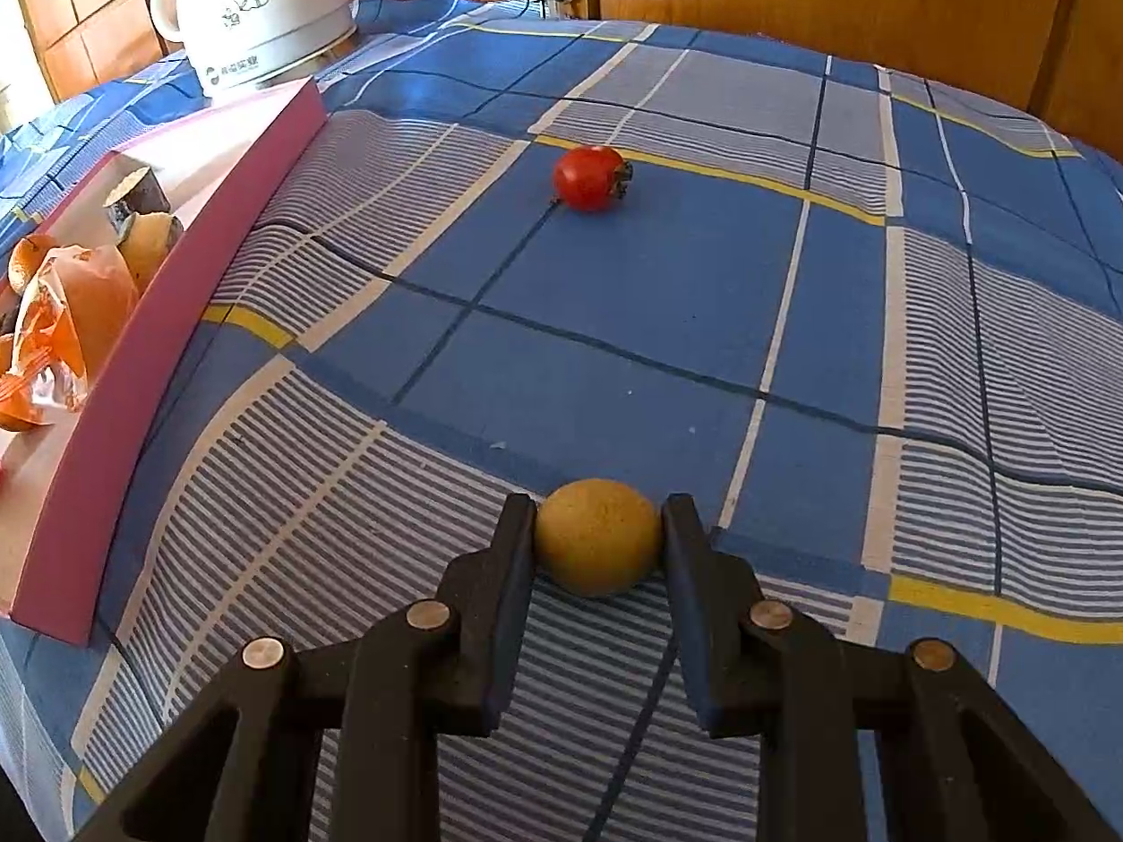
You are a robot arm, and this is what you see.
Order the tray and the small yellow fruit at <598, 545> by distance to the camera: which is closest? the small yellow fruit
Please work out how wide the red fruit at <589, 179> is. 3.0 centimetres
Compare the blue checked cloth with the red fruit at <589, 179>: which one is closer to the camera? the blue checked cloth
